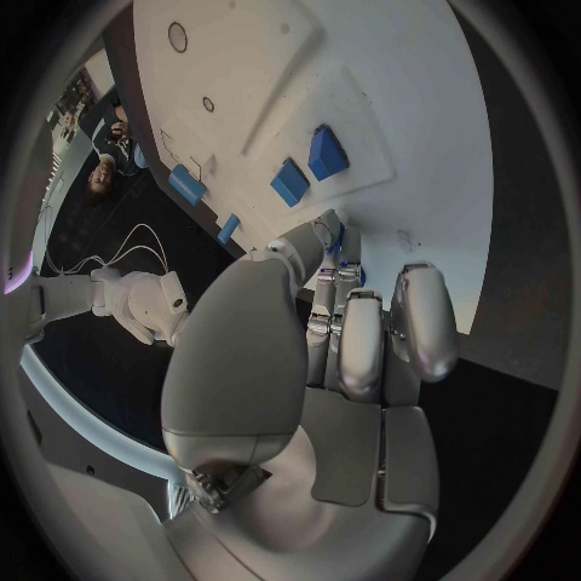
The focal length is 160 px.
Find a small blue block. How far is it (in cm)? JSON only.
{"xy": [289, 182], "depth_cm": 10.0}
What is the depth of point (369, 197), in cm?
9.5
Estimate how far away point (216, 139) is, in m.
0.12
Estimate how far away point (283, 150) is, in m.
0.10
